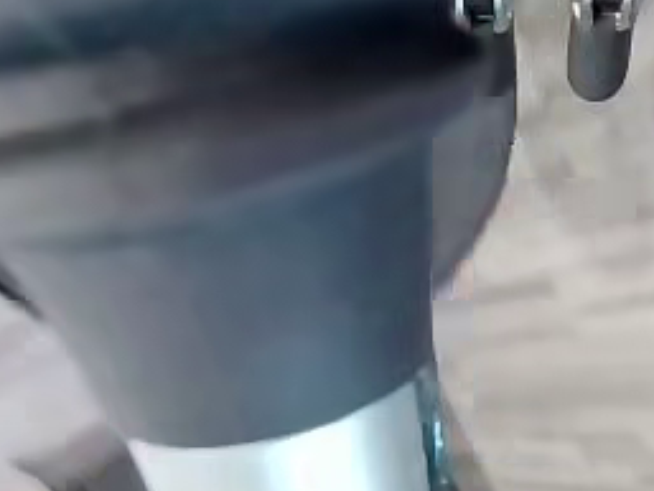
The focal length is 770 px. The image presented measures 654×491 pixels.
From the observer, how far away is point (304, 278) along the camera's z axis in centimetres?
6.8

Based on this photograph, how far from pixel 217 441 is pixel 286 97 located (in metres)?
0.036

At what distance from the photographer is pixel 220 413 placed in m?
0.075

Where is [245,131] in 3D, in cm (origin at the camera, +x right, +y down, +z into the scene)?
(-0.6, -0.8, 5.9)

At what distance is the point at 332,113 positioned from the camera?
5.9 cm

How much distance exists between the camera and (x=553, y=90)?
865 millimetres

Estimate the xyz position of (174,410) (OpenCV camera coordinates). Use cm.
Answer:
(-1.4, 1.6, 7.6)

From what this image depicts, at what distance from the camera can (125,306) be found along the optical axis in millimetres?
69

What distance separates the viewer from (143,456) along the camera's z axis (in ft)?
0.274

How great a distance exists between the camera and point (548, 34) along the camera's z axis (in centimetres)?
83.3

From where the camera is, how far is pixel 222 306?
68 millimetres

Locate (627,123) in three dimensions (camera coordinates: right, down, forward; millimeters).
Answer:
(327, -137, 799)

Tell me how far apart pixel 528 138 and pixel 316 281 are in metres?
0.916

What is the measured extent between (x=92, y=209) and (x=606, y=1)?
0.133 m

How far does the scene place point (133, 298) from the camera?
68 millimetres
